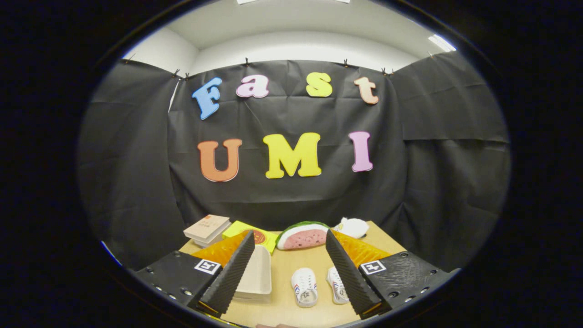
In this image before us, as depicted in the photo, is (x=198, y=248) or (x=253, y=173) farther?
(x=253, y=173)

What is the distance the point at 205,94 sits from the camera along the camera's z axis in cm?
79.5

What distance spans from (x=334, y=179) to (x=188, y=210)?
1.077 m

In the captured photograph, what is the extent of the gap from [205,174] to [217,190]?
6.03 inches

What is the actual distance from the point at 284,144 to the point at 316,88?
1.570ft

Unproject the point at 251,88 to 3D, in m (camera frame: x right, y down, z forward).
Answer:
(-0.297, -0.614, 0.815)

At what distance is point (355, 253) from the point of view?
0.088m

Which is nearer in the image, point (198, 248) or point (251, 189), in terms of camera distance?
point (198, 248)

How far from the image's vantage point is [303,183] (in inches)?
35.07

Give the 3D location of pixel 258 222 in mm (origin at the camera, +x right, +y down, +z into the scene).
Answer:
(-244, 419, 889)

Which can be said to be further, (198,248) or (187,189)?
(187,189)

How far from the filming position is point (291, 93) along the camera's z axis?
2.715 ft

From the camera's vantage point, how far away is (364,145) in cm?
86.4

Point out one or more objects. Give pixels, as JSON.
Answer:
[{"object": "table", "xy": [282, 310]}, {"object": "white storage box", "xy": [256, 277]}]

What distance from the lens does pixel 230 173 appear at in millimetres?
866

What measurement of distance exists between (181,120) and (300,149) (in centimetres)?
94.7

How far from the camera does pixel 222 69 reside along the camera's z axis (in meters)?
0.772

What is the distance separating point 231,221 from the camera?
872 mm
